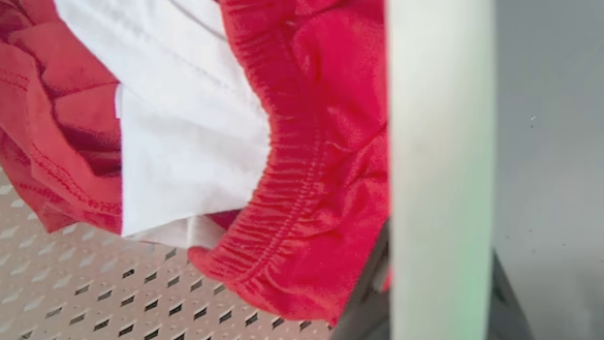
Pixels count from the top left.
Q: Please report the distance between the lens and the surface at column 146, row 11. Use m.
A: Maybe 0.177 m.
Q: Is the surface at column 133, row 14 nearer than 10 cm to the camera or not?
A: no
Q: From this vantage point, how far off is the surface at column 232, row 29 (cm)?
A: Its depth is about 15.8 cm.
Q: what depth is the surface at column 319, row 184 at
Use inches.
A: 6.6 in, roughly.
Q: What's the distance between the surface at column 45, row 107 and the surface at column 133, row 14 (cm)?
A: Around 6.4 cm, point to point.
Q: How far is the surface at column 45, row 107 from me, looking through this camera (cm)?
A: 21.8 cm from the camera.
